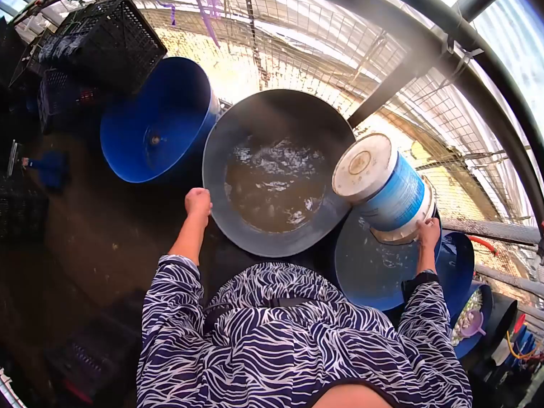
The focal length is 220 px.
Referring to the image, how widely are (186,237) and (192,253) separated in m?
0.035

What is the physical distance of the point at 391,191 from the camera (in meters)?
0.511

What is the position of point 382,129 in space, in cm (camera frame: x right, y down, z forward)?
(103.5, -69.2, 177.2)

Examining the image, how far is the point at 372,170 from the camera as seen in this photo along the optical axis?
1.725 feet

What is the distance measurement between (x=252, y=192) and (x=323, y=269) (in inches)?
21.02

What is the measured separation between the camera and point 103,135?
0.758m

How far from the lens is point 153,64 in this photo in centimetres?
73.1

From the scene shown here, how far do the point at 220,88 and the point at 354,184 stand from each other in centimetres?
96.1

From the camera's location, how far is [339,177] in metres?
0.643

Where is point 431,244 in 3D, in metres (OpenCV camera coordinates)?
(0.408, 0.101, 0.446)

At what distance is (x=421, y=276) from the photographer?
0.398m

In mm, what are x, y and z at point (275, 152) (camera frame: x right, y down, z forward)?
(20, -257, 1087)

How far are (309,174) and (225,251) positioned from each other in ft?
1.992

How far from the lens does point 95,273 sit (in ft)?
3.560

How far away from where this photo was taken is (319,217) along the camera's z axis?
1075mm

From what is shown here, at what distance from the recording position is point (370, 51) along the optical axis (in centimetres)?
101.6

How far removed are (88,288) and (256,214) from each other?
1.383 m
